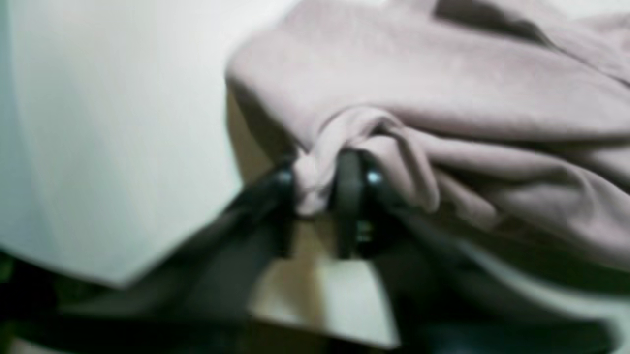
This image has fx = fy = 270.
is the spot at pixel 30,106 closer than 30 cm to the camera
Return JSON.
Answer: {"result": true}
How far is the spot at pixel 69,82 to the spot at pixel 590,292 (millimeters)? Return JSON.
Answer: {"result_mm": 371}
